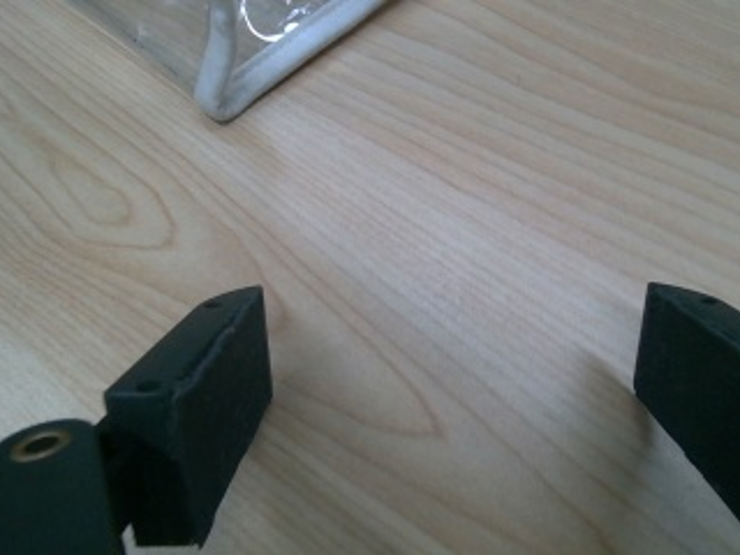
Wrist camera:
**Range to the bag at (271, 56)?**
0.150 meters

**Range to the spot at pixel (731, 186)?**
0.128 meters

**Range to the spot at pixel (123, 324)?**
0.115 meters

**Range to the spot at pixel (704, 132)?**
0.138 meters

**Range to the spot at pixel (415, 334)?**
0.111 meters

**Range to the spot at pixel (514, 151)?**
0.136 meters

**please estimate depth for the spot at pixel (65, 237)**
0.127 meters

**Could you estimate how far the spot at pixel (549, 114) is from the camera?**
0.143 meters

